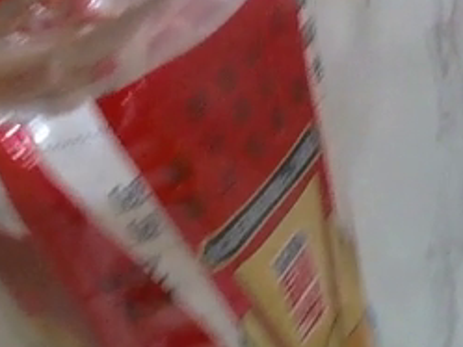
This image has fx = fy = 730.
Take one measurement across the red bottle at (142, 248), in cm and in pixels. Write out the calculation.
Real span: about 5.8 cm
Endpoints: (31, 325), (322, 126)
Apparent span = sqrt((322 - 31)^2 + (325 - 126)^2) = 353 px
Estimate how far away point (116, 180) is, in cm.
8.6
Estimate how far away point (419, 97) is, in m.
0.261
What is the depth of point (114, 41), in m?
0.087
